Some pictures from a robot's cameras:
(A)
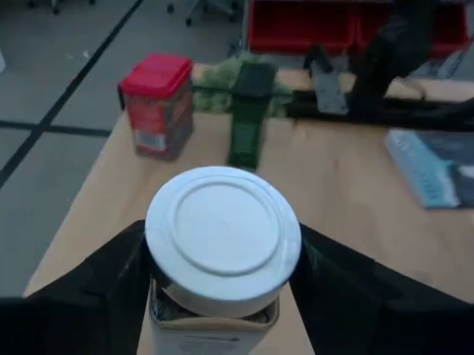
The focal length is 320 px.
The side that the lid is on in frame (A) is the left.
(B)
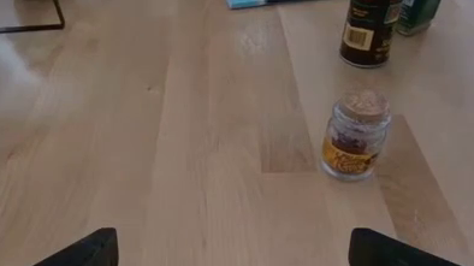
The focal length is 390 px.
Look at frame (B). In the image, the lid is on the right.
